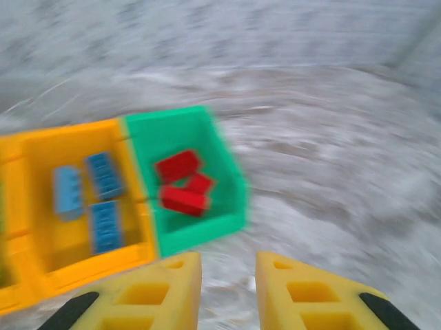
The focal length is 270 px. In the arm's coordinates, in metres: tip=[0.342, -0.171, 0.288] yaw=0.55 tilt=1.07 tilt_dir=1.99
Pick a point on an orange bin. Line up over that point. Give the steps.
Orange bin: pixel (83, 267)
Spot straight below the gripper: (174, 325)
Error right in the picture ≈ -0.104 m
Error up in the picture ≈ 0.049 m
Picture right, in the arm's axes = (cos(yaw), sin(yaw)) = (cos(0.55), sin(0.55)) = (0.853, 0.523)
Picture up, in the arm's axes = (-sin(yaw), cos(yaw)) = (-0.523, 0.853)
Move = error right × picture right + error up × picture up = -0.104 × (0.853, 0.523) + 0.049 × (-0.523, 0.853) = (-0.114, -0.013) m
New position = tip + move = (0.342, -0.171) + (-0.114, -0.013) = (0.228, -0.184) m
Length of the move = √((-0.114)² + (-0.013)²) = 0.115 m
Lined up to begin with (within 0.02 m)? 0.115 ≥ 0.02, so no
